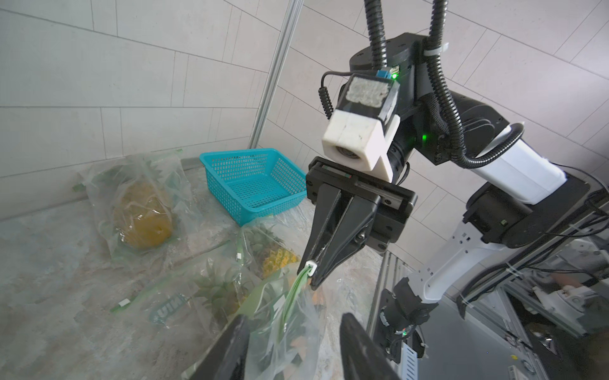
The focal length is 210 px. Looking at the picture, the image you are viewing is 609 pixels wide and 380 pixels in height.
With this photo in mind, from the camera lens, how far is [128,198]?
1.320ft

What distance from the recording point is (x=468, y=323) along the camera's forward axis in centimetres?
70.7

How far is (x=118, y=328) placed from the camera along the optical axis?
1.140ft

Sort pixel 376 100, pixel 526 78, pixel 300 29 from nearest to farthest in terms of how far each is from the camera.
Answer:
pixel 376 100
pixel 526 78
pixel 300 29

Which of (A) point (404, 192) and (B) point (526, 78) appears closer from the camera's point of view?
(A) point (404, 192)

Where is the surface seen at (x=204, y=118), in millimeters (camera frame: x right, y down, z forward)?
(-290, -240, 675)

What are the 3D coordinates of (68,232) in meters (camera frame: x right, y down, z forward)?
(-0.449, 0.061, 0.420)

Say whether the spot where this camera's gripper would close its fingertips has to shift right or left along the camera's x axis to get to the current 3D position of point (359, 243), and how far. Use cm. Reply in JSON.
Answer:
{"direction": "right", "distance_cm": 6.2}

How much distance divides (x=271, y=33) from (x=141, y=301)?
31.13 inches

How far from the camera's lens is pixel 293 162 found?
828mm

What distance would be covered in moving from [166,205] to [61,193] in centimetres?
26.3

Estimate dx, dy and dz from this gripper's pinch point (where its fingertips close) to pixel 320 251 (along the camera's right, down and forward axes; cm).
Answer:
(2.1, -0.8, 8.8)

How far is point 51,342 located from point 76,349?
0.113 feet

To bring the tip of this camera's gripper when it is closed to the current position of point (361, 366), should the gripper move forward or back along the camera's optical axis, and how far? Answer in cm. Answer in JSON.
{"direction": "back", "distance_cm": 3.1}

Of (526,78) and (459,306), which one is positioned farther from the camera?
(459,306)

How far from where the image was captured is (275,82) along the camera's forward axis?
827mm

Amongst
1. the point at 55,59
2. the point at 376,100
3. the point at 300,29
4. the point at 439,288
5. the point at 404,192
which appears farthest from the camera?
the point at 300,29

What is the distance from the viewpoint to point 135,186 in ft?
1.376

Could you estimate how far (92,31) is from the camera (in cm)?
37.8

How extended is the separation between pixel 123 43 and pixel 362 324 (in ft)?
2.588

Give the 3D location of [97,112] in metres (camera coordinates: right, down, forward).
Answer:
(-0.414, -0.170, 0.445)

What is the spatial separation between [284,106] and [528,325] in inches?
50.44

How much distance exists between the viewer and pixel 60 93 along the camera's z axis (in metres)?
0.384

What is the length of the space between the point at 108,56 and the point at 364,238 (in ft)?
1.833

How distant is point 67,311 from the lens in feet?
1.105

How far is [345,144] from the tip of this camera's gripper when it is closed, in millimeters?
93

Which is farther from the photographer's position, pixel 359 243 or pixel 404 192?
pixel 359 243
